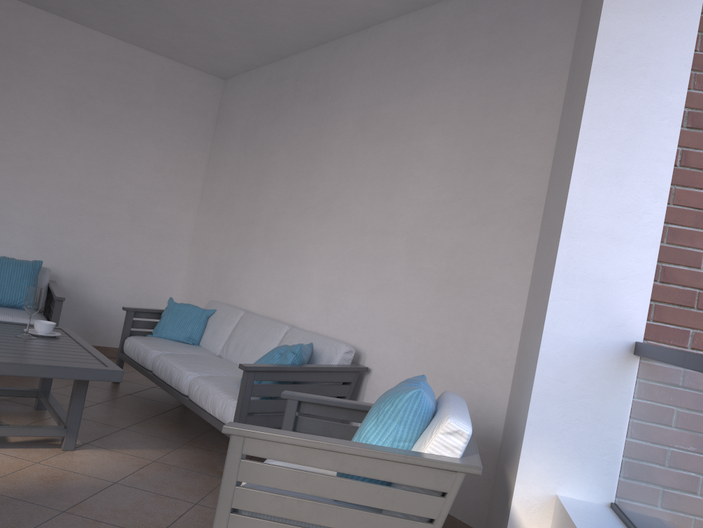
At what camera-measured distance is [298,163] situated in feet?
15.7

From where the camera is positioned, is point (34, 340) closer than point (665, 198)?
No

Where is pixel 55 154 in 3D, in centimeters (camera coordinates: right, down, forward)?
(-259, -96, 543)

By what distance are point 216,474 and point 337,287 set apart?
142 cm

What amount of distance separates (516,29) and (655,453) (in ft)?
7.35

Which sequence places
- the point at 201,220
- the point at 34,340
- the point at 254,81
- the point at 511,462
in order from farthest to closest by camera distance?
1. the point at 201,220
2. the point at 254,81
3. the point at 34,340
4. the point at 511,462

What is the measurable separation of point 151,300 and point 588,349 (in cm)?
470

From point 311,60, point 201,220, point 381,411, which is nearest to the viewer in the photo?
point 381,411

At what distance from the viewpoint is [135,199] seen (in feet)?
19.2

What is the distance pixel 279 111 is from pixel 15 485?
3.50 m

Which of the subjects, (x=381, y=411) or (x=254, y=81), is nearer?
(x=381, y=411)

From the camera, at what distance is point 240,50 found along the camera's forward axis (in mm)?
5325

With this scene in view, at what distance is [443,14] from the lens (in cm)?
373

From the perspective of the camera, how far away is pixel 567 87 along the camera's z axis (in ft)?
9.43

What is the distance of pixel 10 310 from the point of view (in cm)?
477

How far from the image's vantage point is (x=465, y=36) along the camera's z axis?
354 cm

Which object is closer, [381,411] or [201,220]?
[381,411]

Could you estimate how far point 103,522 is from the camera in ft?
8.02

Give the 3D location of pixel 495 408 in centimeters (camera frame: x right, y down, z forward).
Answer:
(68, 68, 292)

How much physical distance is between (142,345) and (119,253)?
63.6 inches

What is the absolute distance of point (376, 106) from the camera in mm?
4112

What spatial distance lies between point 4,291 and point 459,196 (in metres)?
3.65

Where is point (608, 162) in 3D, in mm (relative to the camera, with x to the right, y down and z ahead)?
(956, -377, 2306)
